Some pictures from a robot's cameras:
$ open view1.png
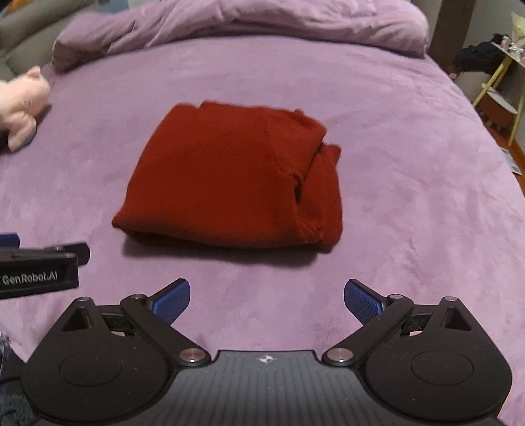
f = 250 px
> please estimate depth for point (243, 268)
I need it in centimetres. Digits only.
24.5
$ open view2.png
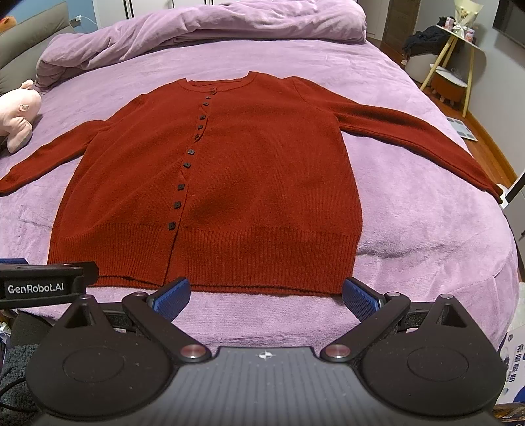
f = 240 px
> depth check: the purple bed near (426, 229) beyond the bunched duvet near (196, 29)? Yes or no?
no
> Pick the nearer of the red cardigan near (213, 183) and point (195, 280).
point (195, 280)
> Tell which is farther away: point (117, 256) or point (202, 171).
point (202, 171)
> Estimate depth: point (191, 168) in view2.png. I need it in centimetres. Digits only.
32.8
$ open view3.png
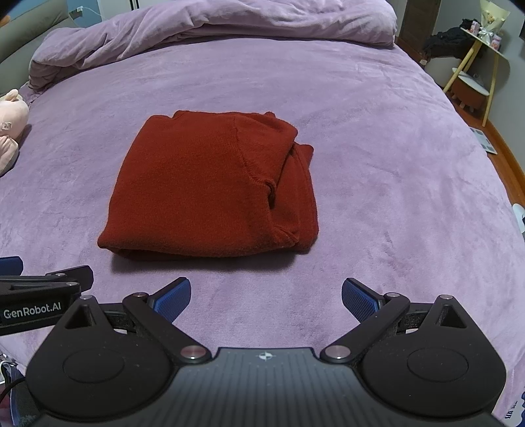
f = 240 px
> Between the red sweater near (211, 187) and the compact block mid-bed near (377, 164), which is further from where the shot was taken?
compact block mid-bed
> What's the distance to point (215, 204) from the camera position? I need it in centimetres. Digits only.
24.1
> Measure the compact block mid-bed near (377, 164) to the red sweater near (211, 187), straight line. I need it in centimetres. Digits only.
24.7
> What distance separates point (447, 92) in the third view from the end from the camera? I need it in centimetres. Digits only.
49.3
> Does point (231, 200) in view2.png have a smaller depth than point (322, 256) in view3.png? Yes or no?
no
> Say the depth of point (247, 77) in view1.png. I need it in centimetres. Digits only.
49.4
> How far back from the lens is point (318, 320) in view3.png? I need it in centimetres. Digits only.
22.1
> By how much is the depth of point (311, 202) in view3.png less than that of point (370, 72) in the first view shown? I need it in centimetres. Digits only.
25.2
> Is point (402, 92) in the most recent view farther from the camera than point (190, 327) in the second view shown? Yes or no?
yes
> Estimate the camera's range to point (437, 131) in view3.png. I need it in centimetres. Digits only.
39.0
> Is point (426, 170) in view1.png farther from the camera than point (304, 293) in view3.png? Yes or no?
yes
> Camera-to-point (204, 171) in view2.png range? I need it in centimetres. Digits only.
32.3
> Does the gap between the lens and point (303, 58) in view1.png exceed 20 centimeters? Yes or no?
yes
